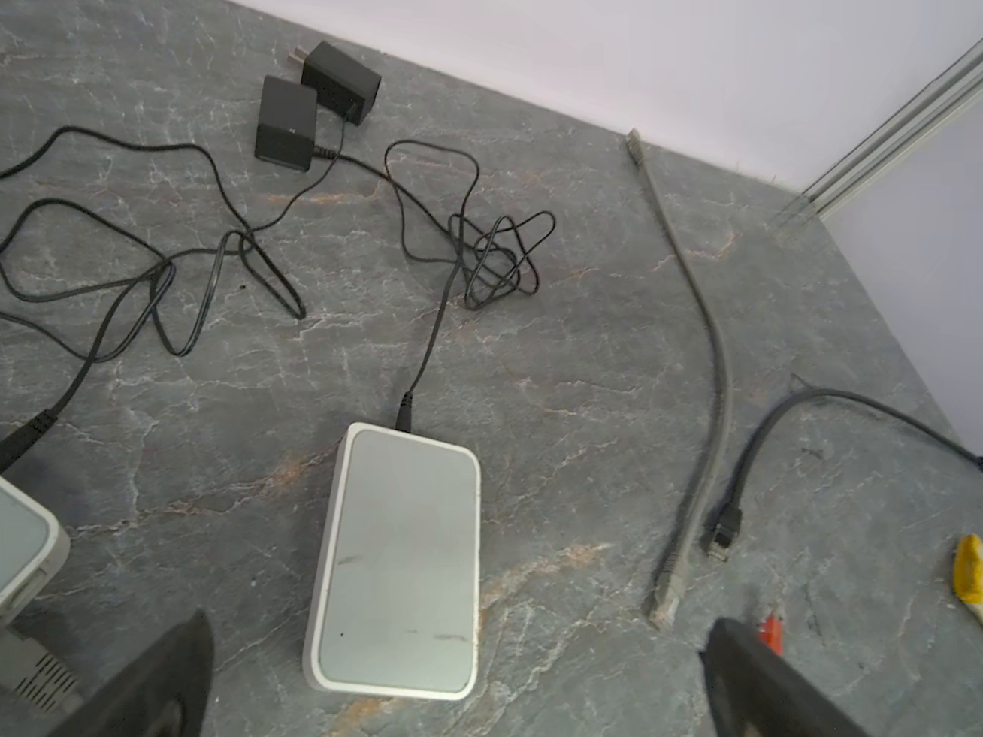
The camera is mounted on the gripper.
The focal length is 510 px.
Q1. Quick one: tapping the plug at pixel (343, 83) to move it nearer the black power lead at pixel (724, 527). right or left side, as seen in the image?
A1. Left

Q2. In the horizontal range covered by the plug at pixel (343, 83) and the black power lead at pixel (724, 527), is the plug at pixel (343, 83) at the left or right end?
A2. Left

